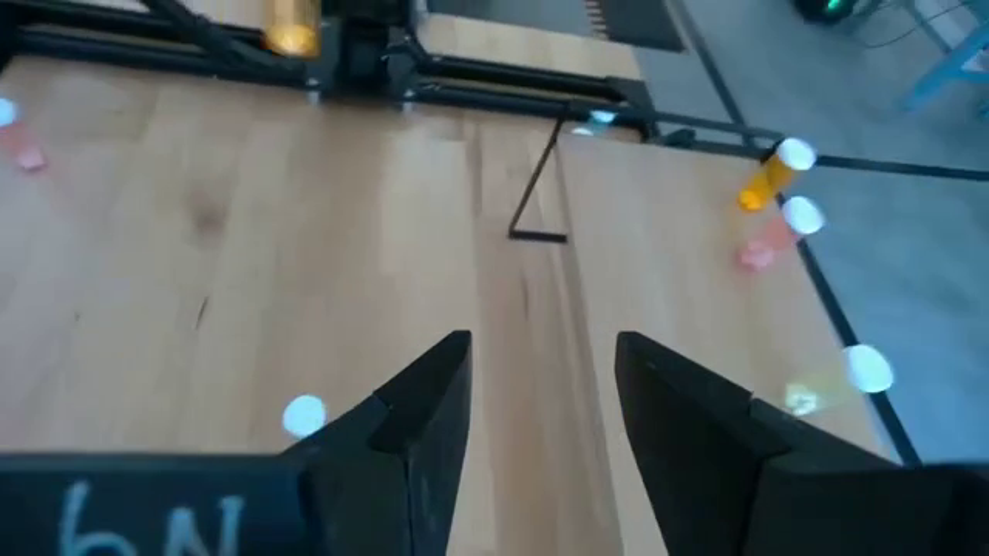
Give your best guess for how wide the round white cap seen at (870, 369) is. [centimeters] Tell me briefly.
Probably around 2.5 cm.

